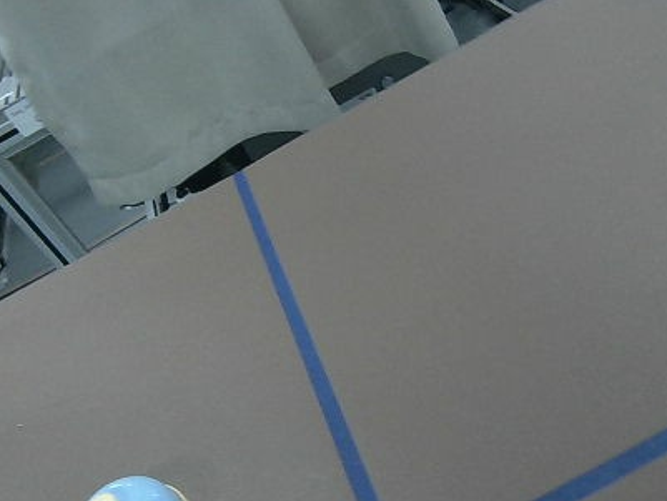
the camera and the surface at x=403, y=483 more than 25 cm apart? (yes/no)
yes
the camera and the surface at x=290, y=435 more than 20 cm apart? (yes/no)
yes
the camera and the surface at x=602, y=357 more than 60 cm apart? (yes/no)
no
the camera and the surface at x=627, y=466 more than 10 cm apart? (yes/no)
yes
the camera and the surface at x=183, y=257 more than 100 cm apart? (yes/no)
no
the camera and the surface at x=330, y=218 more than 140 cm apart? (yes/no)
no
